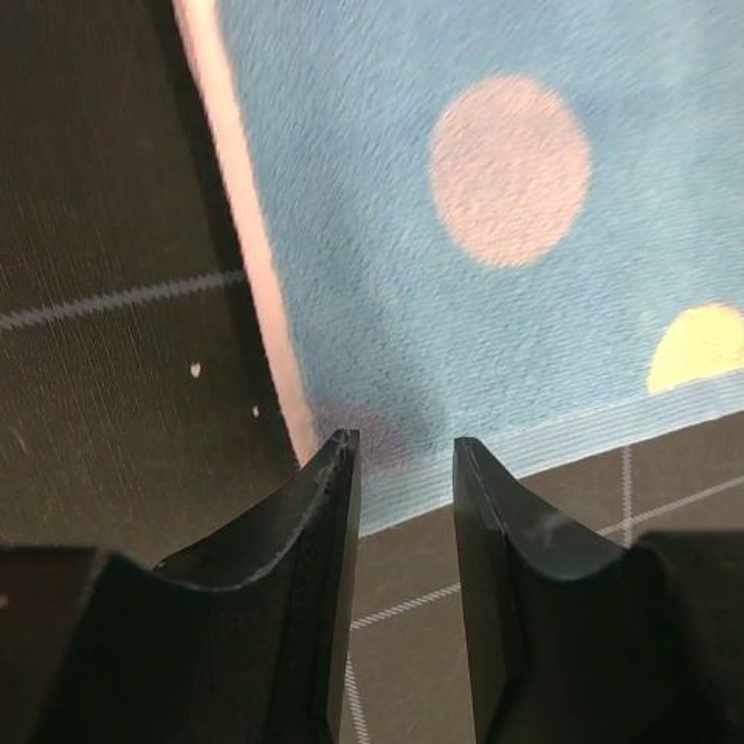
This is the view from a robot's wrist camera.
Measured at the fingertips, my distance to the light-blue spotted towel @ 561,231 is 7.1 cm.
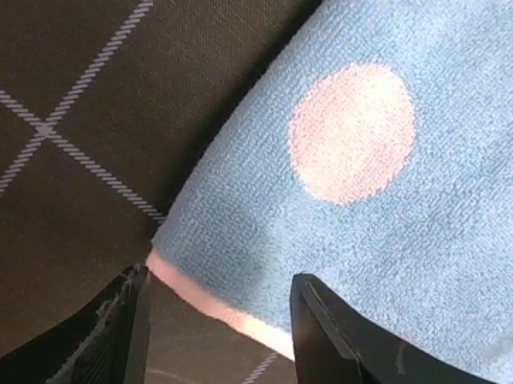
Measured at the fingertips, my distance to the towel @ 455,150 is 8.9 cm.
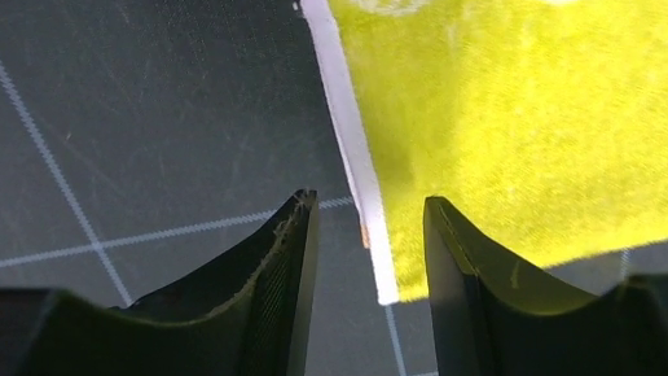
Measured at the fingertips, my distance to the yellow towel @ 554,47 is 7.2 cm.
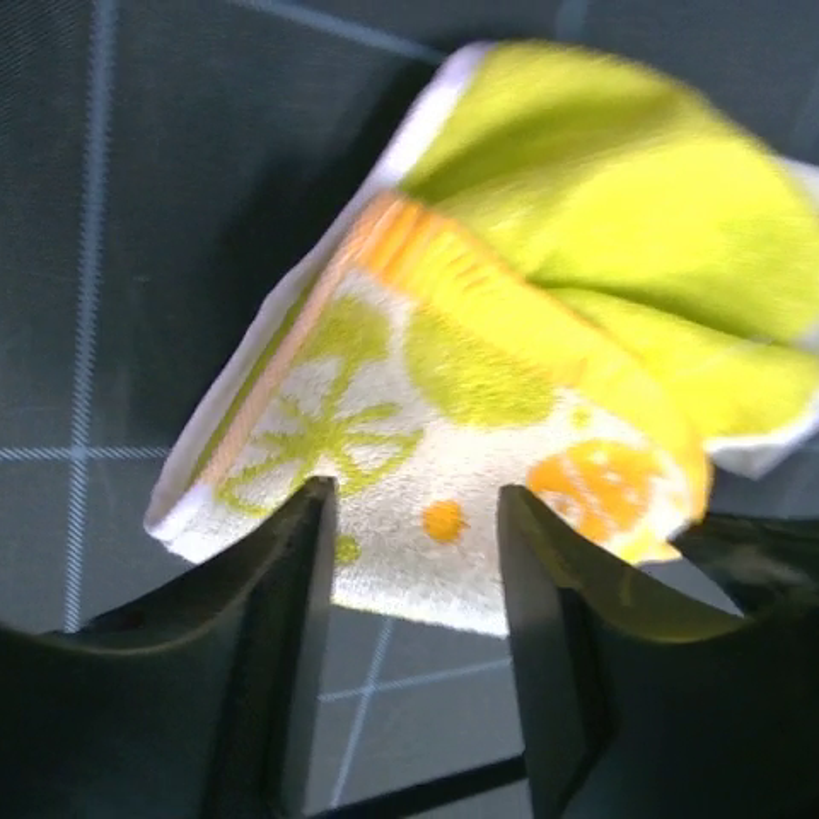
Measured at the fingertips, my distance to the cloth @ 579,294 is 7.1 cm.
